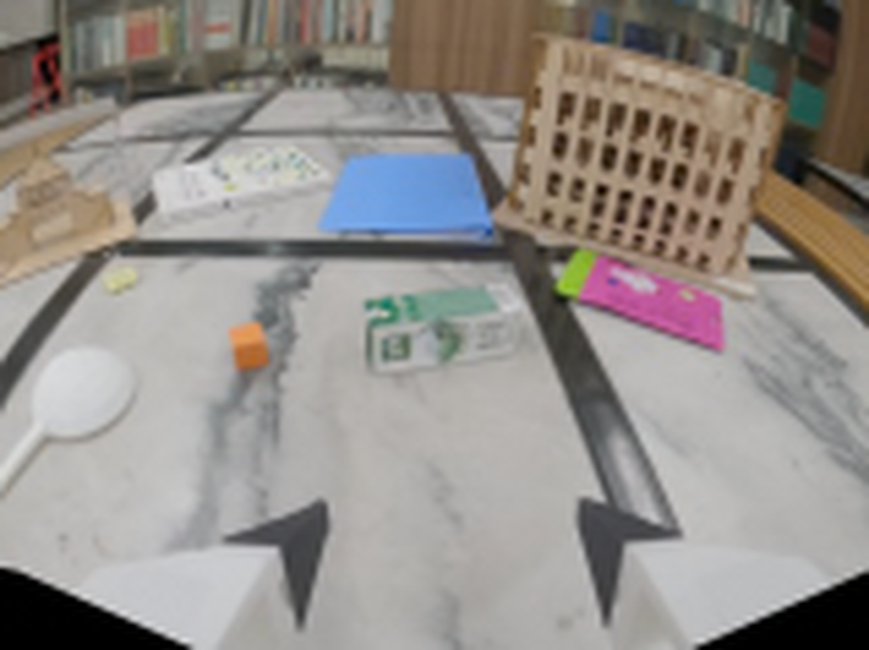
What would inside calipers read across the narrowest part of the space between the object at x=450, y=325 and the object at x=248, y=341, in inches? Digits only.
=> 3.4
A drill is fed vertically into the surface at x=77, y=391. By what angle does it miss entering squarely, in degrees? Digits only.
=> 6
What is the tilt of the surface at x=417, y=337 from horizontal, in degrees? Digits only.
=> 88
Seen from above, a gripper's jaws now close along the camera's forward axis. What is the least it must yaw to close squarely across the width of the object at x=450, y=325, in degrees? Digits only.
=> 17
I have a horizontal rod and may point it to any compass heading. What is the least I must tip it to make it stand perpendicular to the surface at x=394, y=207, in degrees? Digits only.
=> 87
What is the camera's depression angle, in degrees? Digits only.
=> 37
